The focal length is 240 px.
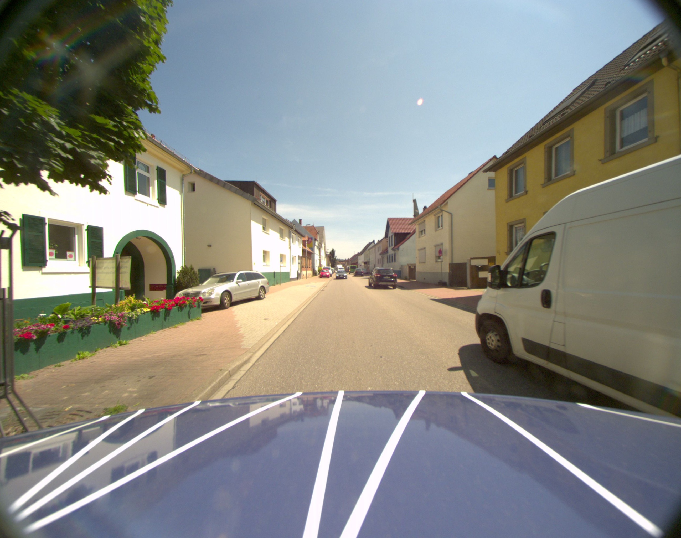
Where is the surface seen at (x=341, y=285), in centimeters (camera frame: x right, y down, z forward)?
(-6, 141, 2349)

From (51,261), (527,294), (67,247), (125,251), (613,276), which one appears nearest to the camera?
(613,276)

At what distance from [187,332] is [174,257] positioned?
9.14 metres

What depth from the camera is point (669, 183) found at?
1847 millimetres

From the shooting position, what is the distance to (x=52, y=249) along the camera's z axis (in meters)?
8.08

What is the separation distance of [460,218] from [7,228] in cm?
2230

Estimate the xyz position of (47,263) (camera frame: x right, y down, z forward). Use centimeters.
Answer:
(-949, -27, 772)

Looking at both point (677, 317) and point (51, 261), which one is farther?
point (51, 261)

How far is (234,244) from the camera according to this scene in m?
17.3

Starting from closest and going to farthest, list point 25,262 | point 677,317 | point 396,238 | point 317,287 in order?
1. point 677,317
2. point 25,262
3. point 317,287
4. point 396,238

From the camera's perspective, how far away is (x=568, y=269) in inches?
103

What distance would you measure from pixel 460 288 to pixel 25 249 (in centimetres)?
2066

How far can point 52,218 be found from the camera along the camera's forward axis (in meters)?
7.69

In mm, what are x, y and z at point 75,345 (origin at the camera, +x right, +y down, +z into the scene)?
(-4352, 1195, 3899)

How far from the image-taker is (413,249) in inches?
1345

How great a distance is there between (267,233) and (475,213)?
16807 millimetres

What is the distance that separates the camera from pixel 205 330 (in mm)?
6423

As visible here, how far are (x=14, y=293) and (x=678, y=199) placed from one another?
42.4 ft

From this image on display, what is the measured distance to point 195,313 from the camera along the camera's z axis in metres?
6.95

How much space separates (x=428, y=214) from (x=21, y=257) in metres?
22.4

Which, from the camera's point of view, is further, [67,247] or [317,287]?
[317,287]

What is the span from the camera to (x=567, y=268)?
265cm

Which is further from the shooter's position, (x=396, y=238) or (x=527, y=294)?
(x=396, y=238)
